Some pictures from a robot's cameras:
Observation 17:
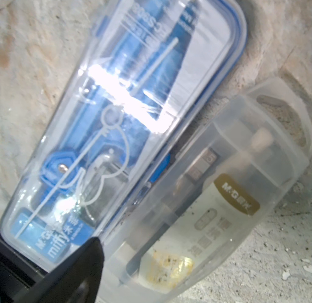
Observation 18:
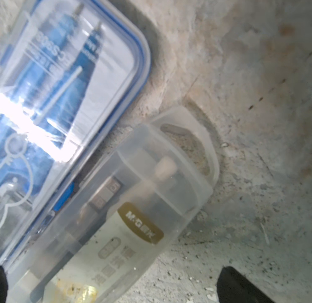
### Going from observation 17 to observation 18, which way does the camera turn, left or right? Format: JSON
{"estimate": "right"}

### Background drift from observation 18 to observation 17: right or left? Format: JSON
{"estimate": "right"}

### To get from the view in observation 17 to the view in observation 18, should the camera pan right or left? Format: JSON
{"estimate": "right"}

